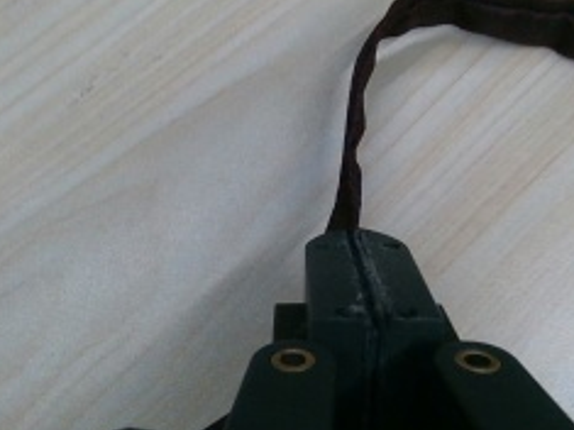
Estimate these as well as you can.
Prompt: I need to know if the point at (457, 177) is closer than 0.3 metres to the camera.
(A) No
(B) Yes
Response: B

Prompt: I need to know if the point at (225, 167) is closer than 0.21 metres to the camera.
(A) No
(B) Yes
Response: B

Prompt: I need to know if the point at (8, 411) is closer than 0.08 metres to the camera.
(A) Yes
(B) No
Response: B

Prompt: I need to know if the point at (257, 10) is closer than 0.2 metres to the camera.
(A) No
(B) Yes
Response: B

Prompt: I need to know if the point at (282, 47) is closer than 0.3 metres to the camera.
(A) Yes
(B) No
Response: A

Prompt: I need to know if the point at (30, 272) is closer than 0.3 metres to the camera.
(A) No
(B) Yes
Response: B

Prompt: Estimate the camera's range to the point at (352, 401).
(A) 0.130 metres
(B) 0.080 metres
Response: B

